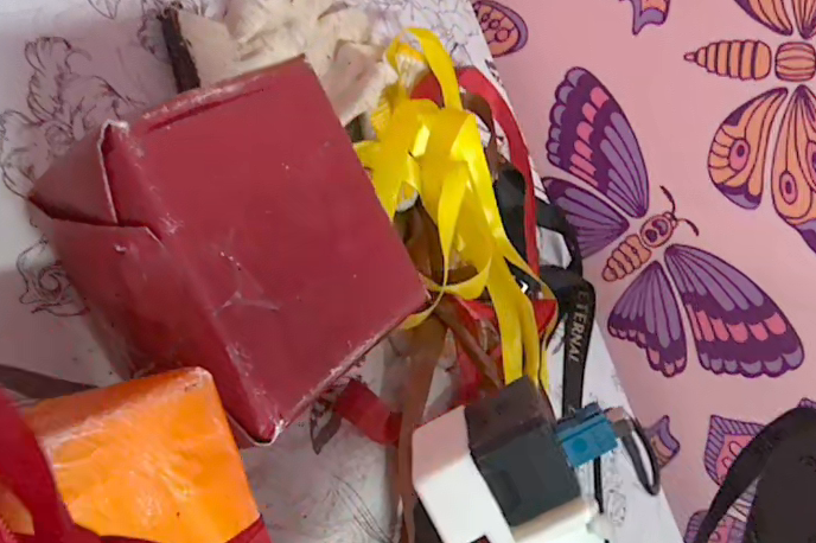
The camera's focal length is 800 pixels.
the dark red box width, estimated	0.137 metres.
